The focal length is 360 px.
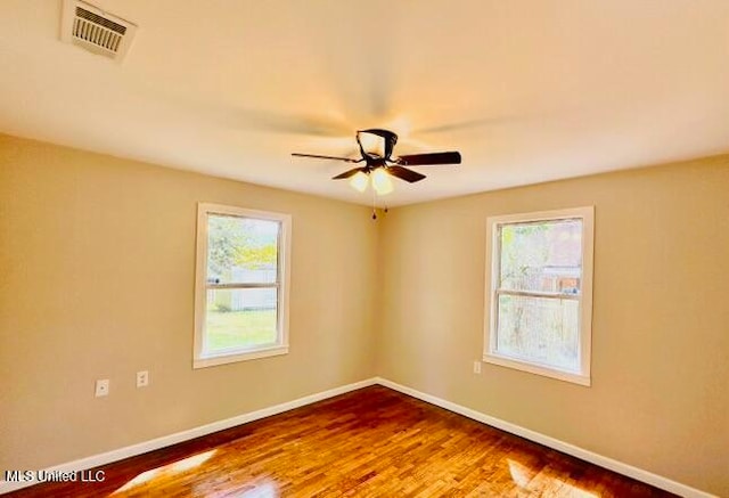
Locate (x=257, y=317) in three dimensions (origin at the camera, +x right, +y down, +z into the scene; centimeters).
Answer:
(-112, 72, 379)

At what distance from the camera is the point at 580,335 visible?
3.09 m

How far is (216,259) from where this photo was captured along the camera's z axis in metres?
3.48

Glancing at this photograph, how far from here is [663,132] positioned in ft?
6.97

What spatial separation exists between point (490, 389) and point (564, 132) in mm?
2619

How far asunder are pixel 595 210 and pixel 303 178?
259 cm

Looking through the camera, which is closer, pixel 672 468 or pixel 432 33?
pixel 432 33

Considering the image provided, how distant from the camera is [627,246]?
9.36 ft

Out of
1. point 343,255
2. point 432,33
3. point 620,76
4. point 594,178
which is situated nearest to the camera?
point 432,33

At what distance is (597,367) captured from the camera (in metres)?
2.98

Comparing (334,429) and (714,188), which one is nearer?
(714,188)

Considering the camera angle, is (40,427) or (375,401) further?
(375,401)

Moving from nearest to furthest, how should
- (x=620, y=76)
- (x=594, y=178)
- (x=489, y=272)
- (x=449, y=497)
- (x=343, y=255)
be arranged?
(x=620, y=76) → (x=449, y=497) → (x=594, y=178) → (x=489, y=272) → (x=343, y=255)

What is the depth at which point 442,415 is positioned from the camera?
3855 millimetres

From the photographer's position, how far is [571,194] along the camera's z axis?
10.5 feet

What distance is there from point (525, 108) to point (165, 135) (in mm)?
2208

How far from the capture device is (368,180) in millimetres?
2484

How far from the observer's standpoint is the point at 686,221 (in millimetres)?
2588

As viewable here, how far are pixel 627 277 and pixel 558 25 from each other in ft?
7.76

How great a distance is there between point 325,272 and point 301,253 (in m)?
0.41

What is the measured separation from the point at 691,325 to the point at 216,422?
3.96 meters

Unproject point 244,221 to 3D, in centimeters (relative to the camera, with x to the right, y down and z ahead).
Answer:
(-124, -28, 370)

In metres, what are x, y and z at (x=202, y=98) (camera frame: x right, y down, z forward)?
(-0.83, -0.77, 1.84)
